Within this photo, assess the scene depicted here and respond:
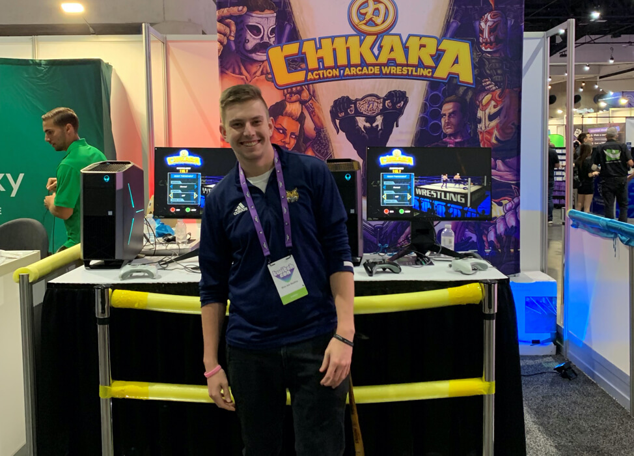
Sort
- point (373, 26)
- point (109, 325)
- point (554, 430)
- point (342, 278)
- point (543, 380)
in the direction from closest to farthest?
point (342, 278) → point (109, 325) → point (554, 430) → point (543, 380) → point (373, 26)

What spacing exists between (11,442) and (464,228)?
3171 mm

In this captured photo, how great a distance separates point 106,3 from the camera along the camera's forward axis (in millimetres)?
6969

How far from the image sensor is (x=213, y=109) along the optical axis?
16.7ft

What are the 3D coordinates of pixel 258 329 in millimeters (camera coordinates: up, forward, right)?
(-271, 1390, -157)

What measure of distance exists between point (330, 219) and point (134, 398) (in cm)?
115

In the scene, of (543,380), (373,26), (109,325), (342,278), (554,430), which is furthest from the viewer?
(373,26)

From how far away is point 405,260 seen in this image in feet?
8.29

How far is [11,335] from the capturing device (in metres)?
2.35

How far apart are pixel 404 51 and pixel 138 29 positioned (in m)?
5.14

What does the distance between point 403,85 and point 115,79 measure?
120 inches

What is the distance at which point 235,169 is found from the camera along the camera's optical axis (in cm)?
150

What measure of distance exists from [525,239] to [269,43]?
98.8 inches

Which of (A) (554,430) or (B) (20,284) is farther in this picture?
(A) (554,430)

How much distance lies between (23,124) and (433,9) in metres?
3.95

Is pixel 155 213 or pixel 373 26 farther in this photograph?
pixel 373 26

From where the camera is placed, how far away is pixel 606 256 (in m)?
3.11

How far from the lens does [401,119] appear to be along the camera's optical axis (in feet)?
13.0

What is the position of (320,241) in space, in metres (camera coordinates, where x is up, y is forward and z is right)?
(-0.04, 1.47, 0.01)

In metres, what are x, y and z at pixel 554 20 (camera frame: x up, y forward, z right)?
(5.59, 14.08, 6.40)

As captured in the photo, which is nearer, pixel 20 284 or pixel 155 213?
pixel 20 284

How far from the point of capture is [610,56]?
15312 mm

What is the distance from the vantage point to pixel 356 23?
3877 millimetres
